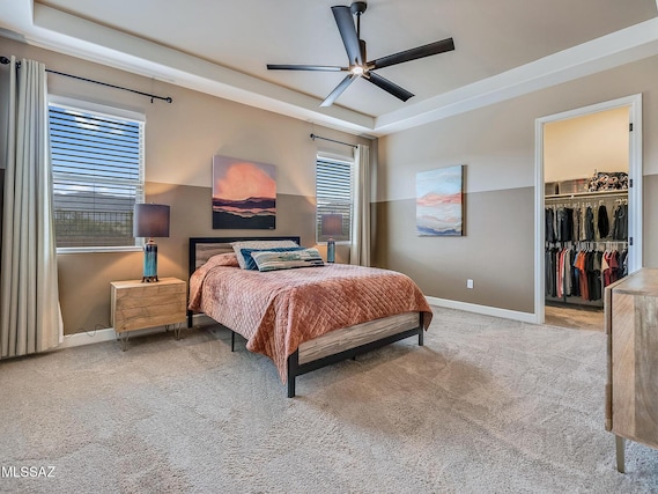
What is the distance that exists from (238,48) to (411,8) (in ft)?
5.69

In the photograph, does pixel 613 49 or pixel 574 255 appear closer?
pixel 613 49

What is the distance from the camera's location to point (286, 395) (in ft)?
7.30

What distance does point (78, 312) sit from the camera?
10.4ft

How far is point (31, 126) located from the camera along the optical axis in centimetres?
278

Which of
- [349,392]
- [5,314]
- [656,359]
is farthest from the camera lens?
[5,314]

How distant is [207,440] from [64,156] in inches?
118

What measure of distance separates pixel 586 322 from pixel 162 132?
5.56 m

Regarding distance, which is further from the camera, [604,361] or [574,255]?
[574,255]

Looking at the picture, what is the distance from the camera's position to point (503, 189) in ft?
14.1

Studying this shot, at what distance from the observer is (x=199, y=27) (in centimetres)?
302

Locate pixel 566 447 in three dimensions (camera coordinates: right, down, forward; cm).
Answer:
(122, 103, 170)

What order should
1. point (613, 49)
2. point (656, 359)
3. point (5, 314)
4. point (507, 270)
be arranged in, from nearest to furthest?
point (656, 359)
point (5, 314)
point (613, 49)
point (507, 270)

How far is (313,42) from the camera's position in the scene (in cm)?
326

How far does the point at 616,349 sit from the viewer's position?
4.84 ft

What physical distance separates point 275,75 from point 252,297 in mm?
2849

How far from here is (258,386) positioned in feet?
7.69

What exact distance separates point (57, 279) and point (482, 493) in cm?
361

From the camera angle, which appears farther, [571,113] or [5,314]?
[571,113]

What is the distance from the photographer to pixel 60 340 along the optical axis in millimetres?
2949

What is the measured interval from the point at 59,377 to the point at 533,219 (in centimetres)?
500

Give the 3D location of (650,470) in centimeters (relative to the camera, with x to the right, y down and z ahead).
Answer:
(148, 103, 153)

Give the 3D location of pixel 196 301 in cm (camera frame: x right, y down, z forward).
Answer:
(-146, 60, 358)
